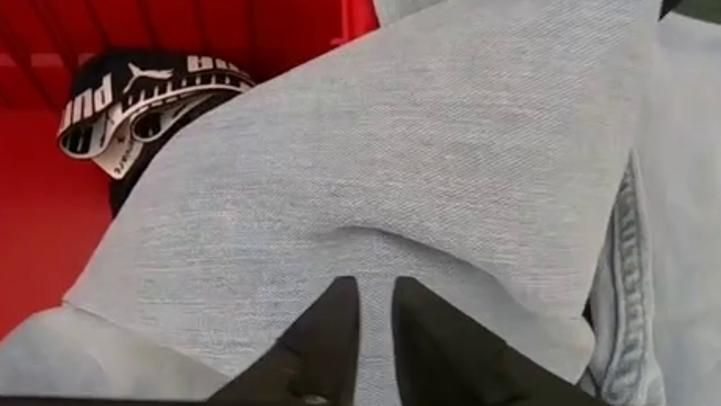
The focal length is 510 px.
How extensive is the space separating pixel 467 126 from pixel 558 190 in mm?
35

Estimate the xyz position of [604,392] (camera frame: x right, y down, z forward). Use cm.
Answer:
(11.1, 8.7, 23.9)

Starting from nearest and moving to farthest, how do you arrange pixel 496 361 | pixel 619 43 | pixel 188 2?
pixel 496 361 → pixel 619 43 → pixel 188 2

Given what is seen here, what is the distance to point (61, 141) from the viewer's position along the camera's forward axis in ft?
1.040

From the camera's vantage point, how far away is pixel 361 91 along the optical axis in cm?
17.6

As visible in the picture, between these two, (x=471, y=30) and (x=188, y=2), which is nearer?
(x=471, y=30)

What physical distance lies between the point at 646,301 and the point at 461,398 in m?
0.233

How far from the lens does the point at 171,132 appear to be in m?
0.309

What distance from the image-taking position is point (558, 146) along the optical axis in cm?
16.6

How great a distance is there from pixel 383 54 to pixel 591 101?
0.068 meters

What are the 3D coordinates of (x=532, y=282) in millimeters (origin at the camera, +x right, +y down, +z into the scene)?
(55, 26, 168)

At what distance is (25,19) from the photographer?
0.297 meters

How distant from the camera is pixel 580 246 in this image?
0.171 meters

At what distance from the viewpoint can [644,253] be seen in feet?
0.905

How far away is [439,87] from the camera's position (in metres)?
0.170

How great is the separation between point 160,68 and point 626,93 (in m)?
0.261

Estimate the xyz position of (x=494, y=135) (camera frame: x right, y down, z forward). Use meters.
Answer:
(0.042, -0.021, 0.167)

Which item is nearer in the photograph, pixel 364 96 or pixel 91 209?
pixel 364 96

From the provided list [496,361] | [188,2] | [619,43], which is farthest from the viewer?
[188,2]

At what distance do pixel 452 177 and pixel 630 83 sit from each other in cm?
6.0

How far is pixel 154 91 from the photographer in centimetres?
30.2

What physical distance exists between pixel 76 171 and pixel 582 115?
34.5 centimetres
